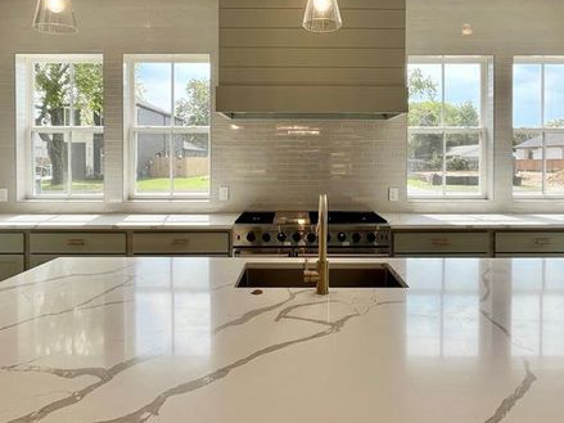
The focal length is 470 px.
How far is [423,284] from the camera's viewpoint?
1706 millimetres

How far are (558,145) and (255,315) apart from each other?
3.78m

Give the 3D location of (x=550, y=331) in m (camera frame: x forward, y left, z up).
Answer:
(1.25, -0.70, -0.31)

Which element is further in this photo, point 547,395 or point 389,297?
point 389,297

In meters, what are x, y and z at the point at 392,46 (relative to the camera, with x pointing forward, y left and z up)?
(3.35, -0.82, 1.22)

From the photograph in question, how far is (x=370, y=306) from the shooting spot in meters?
1.47

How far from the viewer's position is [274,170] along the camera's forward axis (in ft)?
13.3

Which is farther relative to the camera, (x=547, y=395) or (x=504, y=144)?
(x=504, y=144)

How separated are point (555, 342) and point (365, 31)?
271cm

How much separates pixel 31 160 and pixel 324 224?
138 inches

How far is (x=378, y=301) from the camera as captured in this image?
1520mm

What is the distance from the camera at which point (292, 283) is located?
85.4 inches

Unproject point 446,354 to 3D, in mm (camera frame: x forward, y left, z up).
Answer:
(1114, -381, -322)

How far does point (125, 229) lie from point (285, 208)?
1306mm

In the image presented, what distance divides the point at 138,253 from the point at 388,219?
74.5 inches

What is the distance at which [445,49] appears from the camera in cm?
393

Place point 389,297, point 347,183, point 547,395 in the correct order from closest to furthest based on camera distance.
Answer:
point 547,395 < point 389,297 < point 347,183

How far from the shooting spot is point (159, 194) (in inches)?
167

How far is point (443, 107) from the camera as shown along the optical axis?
4.08 metres

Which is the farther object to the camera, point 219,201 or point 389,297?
point 219,201

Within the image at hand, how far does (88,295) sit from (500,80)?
3732 mm

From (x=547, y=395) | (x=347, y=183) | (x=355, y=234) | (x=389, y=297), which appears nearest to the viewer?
(x=547, y=395)

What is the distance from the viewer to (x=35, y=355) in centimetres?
115
